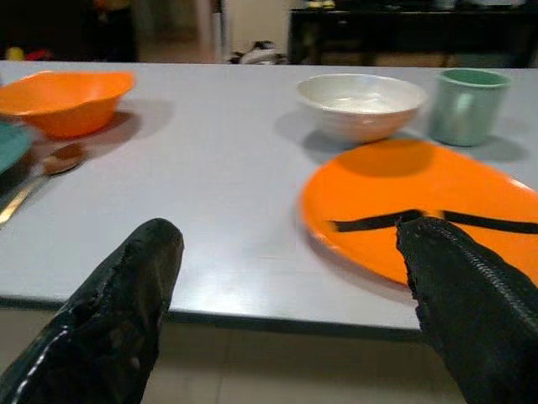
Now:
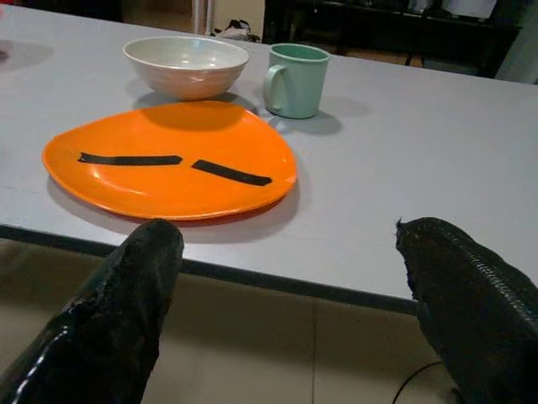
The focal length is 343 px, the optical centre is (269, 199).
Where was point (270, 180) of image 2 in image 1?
[535, 225]
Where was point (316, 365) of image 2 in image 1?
[439, 385]
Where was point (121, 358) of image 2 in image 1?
on the gripper
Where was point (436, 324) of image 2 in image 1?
on the gripper
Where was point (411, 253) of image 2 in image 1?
on the gripper
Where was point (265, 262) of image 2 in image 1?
out of view
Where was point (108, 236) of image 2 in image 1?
hidden
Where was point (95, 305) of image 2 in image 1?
on the gripper
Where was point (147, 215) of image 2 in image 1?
hidden
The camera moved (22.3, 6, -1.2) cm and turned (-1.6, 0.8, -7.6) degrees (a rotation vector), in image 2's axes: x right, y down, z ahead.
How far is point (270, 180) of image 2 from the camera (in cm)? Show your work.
Match in image 1: (535, 225)
Lens distortion: small
Without the rotation = (535, 225) rotated by (1.6, -0.8, 7.6) degrees = (522, 249)
Disparity in x = 522 - 270 = 252 px
Pixels from centre = 522 - 269 = 253 px
Depth = (focal length * move right - pixels from centre * move ahead) / disparity = (343 * 22.3 - 253 * (-1.2)) / 252 = (7648.9 - (-303.6)) / 252 = 7952.5 / 252 = 31.6 cm
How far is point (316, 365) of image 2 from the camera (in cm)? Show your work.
Match in image 1: (439, 385)
Lens distortion: small
Without the rotation = (439, 385) rotated by (1.6, -0.8, 7.6) degrees = (406, 392)
Disparity in x = 406 - 316 = 90 px
Pixels from centre = 406 - 269 = 137 px
Depth = (focal length * move right - pixels from centre * move ahead) / disparity = (343 * 22.3 - 137 * (-1.2)) / 90 = (7648.9 - (-164.4)) / 90 = 7813.3 / 90 = 86.8 cm
